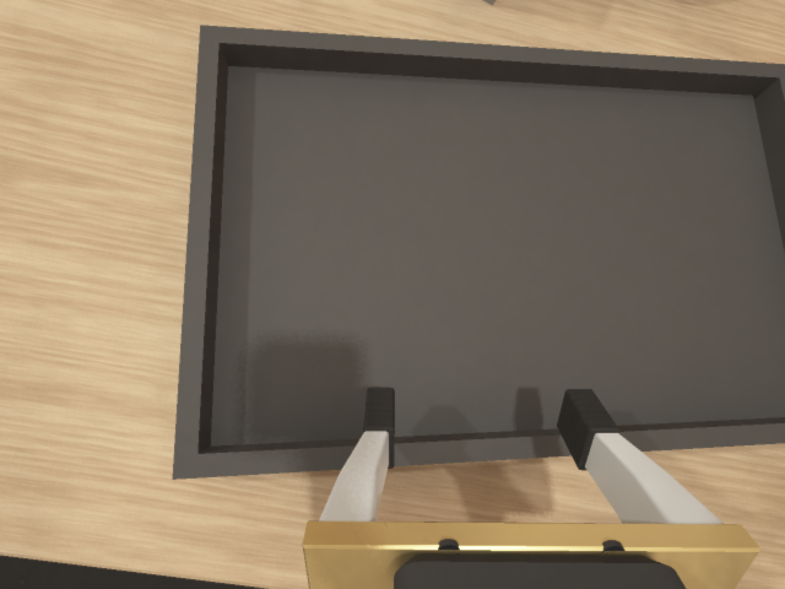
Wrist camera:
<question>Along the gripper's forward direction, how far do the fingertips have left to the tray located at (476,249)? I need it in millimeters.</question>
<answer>About 59 mm</answer>
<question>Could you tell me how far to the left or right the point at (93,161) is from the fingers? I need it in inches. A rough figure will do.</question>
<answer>Left: 6 in</answer>
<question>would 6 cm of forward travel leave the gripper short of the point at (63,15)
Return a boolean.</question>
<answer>True</answer>
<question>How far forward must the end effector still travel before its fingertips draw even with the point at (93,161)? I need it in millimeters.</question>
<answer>About 66 mm</answer>
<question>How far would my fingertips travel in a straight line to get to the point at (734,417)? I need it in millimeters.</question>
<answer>About 127 mm</answer>
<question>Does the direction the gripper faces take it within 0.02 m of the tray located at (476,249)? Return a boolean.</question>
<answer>False</answer>
